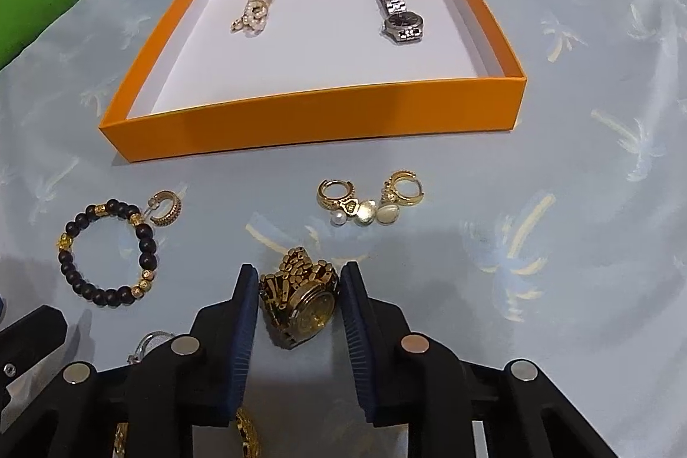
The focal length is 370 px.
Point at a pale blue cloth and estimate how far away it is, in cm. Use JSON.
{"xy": [593, 84], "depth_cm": 15.0}
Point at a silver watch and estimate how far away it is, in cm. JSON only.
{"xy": [396, 9], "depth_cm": 21.0}
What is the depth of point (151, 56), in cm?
21.7
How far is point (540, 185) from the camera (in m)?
0.13
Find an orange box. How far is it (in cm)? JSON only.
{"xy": [315, 119], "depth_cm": 15.6}
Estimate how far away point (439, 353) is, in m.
0.07
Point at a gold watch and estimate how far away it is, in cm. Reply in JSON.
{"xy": [301, 303], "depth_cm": 11.6}
